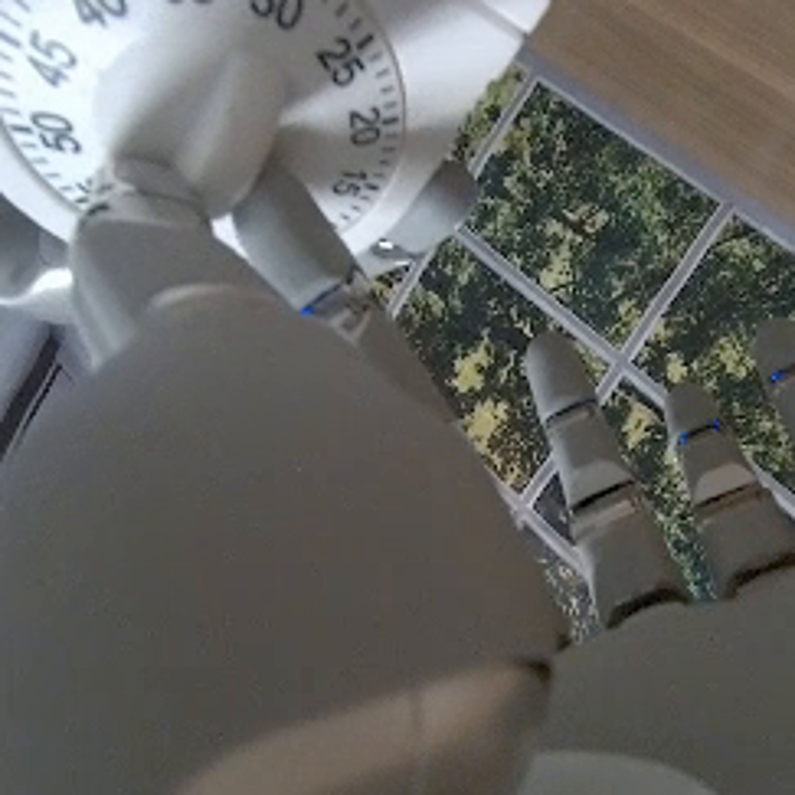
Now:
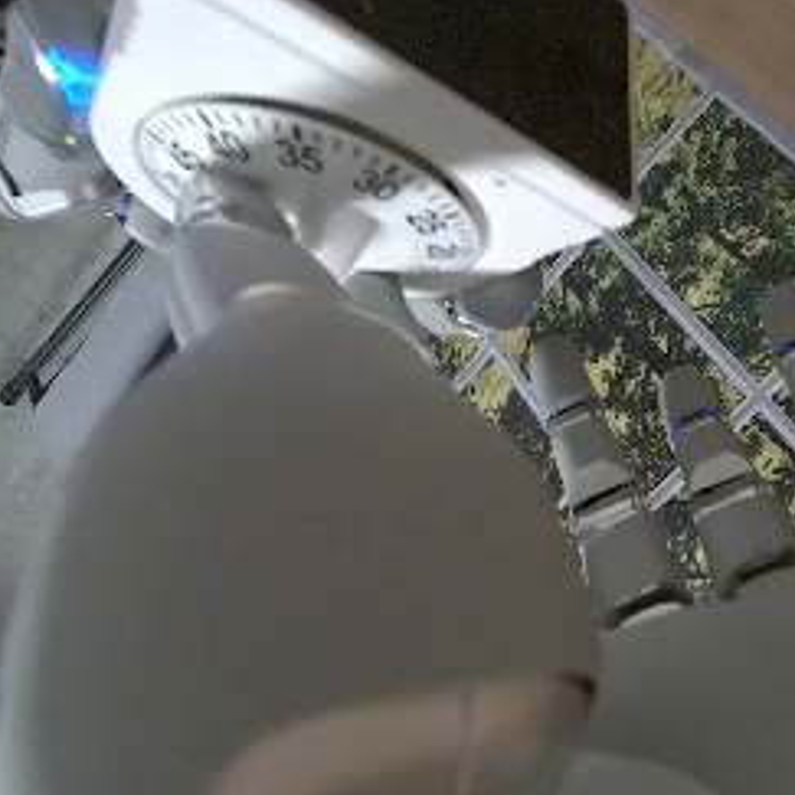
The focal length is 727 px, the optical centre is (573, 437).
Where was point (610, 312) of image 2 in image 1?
[472, 306]
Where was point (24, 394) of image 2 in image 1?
out of view
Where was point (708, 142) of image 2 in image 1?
[538, 127]
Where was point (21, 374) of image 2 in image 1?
out of view
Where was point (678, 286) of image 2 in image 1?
[533, 271]
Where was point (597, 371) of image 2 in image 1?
[466, 364]
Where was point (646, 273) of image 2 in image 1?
[500, 263]
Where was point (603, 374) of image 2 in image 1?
[472, 367]
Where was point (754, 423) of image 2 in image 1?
[619, 389]
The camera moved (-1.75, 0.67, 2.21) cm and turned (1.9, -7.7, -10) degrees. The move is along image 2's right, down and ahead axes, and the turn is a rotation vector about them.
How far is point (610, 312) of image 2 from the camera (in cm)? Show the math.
Match in image 1: (472, 306)
Lens distortion: small, but non-square pixels can throw off triangulation
Depth by eye: about 58.7 cm
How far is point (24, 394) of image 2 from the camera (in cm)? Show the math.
Match in image 1: out of view, so can't triangulate
Depth by eye: about 105.0 cm
